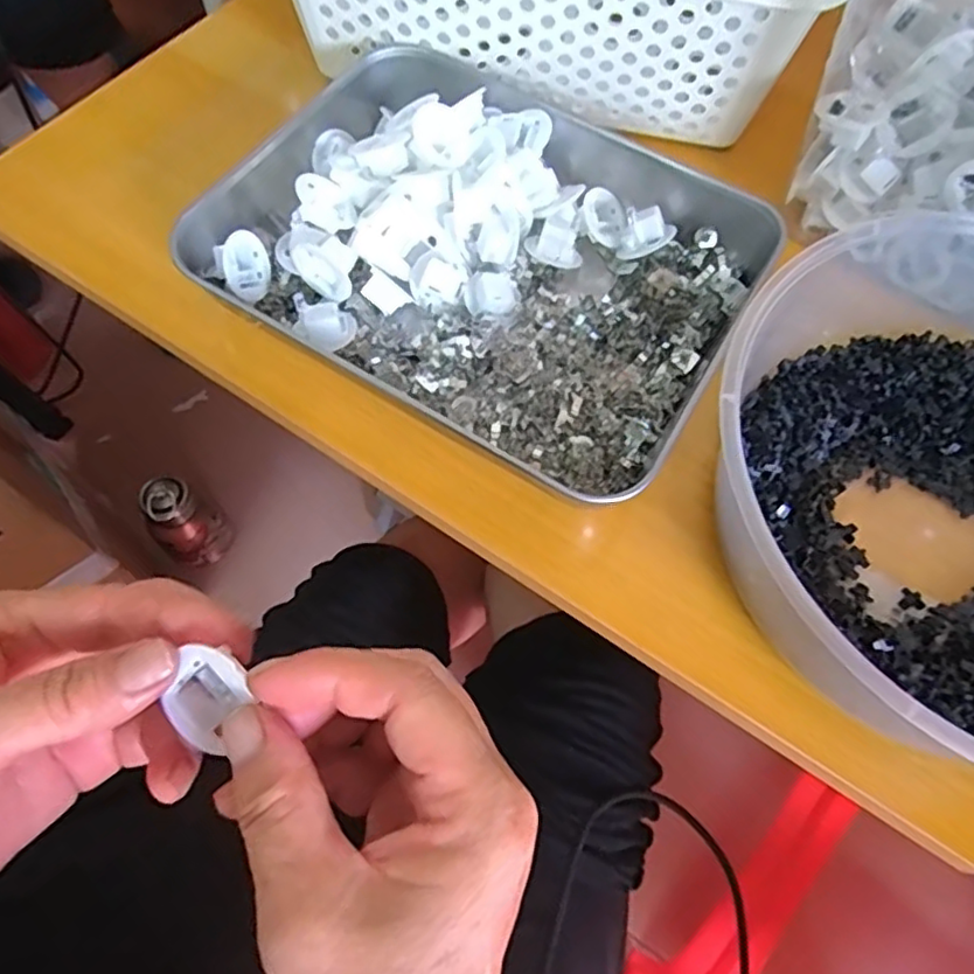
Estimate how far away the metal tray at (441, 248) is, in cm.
36.5
